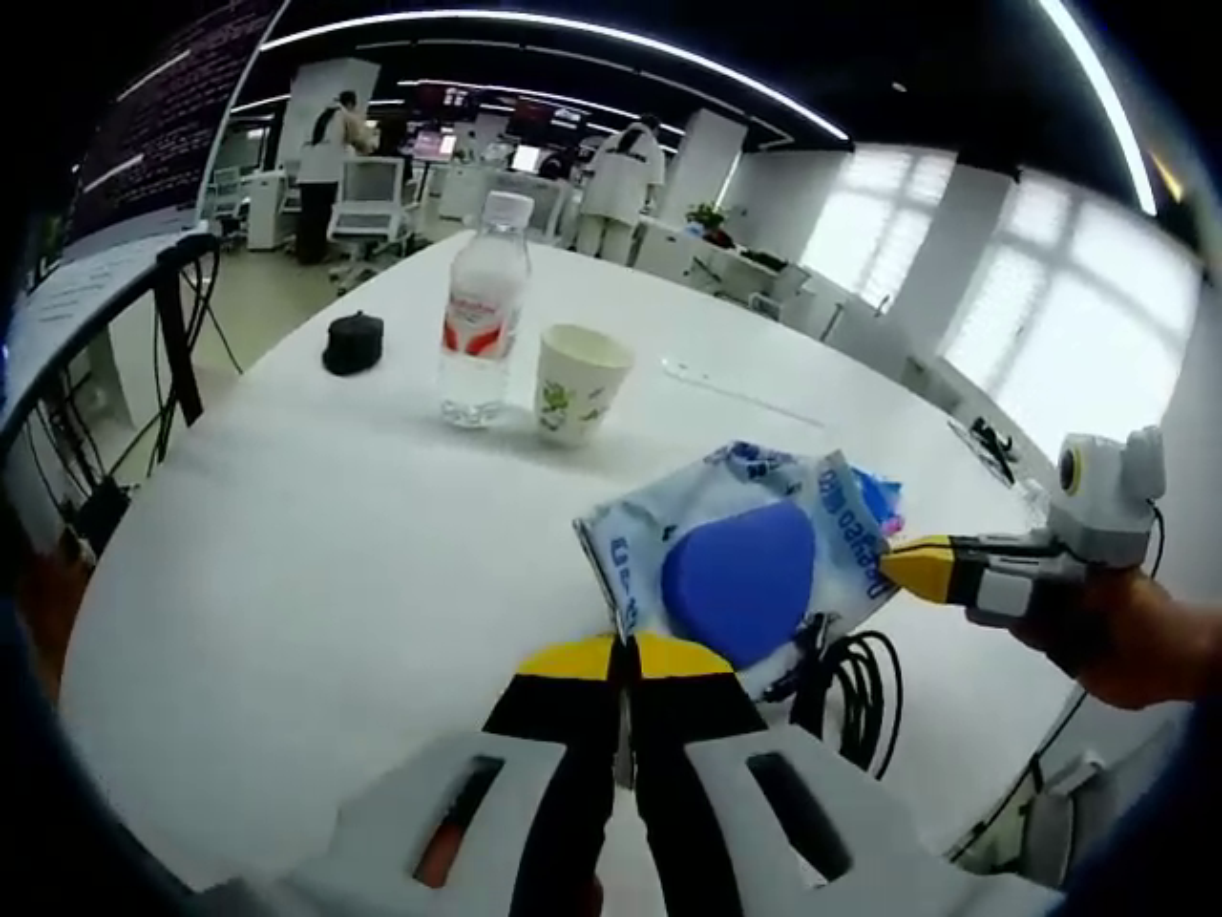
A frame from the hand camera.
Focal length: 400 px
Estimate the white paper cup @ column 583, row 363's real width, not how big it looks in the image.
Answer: 5.7 centimetres
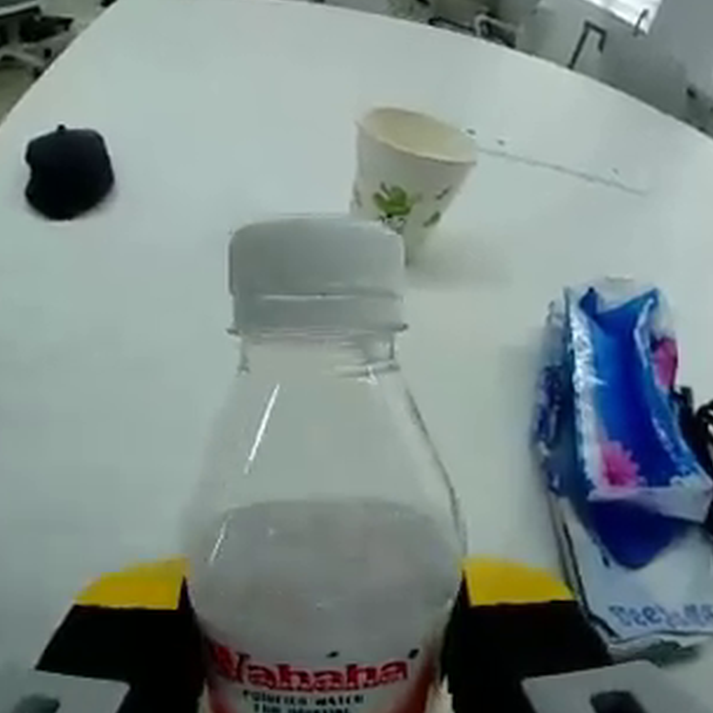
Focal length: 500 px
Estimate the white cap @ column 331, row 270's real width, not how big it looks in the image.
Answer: 1.8 centimetres
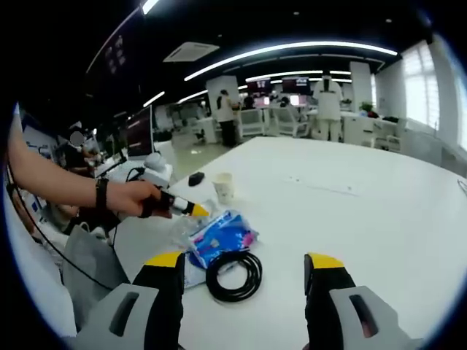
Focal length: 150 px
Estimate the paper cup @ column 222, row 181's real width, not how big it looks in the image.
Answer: 5.4 centimetres
